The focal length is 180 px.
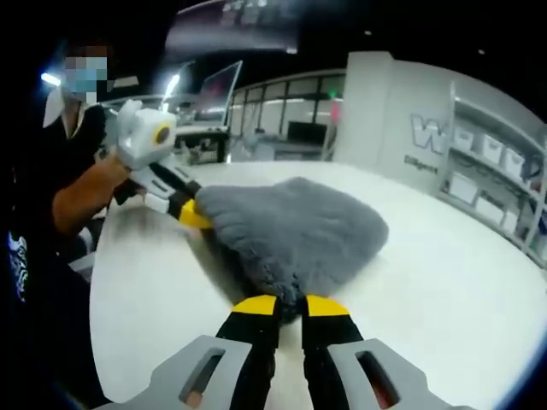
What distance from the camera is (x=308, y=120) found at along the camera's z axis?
358.7cm

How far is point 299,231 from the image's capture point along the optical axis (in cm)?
15.5

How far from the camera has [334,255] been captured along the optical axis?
0.148 metres

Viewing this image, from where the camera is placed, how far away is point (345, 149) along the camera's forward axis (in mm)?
2549

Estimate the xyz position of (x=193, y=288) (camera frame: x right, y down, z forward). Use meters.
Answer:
(-0.082, 0.067, 0.137)

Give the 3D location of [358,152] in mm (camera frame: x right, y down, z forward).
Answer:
(1092, -900, 2430)

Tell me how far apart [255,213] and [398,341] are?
0.583 feet

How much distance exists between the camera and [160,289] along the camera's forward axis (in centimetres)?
12.5

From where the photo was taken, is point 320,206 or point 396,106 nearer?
point 320,206

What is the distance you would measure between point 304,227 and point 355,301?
0.088 m

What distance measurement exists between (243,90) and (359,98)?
423.3 cm

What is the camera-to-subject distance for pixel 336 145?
8.634 feet

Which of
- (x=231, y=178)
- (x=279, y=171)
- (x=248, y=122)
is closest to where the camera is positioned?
(x=231, y=178)

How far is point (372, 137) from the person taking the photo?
2.227 metres

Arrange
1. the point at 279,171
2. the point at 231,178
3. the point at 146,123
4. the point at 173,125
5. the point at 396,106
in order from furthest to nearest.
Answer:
the point at 396,106
the point at 279,171
the point at 231,178
the point at 173,125
the point at 146,123

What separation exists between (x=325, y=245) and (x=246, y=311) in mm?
92

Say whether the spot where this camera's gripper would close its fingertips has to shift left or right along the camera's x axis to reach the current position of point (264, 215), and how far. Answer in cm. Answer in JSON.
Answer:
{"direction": "left", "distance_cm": 3.0}

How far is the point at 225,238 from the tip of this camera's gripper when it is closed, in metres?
0.074

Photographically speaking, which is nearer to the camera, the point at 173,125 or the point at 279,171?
the point at 173,125

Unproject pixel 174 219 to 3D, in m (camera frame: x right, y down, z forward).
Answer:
(-0.165, 0.010, 0.236)

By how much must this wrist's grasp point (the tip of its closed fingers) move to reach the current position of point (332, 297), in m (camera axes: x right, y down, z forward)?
(0.033, 0.025, 0.027)

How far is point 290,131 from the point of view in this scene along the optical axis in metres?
3.662

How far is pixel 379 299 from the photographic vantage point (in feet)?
0.499

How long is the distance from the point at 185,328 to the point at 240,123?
590.5 cm

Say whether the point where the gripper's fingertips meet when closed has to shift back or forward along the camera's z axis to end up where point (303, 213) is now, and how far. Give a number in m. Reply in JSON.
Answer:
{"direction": "forward", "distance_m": 0.056}

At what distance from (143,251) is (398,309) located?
286mm

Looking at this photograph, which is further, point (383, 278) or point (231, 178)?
point (231, 178)
